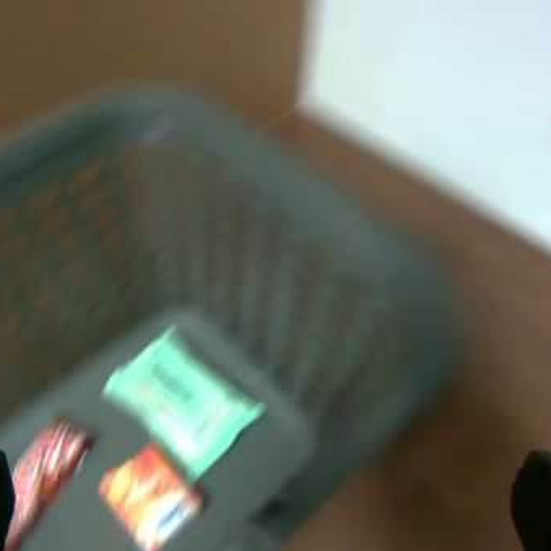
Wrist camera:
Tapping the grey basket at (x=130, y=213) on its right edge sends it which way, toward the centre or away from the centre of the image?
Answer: away from the centre
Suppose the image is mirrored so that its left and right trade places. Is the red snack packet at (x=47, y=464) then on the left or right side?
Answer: right
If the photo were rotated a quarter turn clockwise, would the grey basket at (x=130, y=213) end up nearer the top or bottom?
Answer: top
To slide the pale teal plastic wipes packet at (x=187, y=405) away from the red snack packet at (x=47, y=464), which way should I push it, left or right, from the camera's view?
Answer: right
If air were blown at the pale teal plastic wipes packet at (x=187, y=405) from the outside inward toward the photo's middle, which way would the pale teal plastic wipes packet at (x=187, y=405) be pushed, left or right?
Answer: right
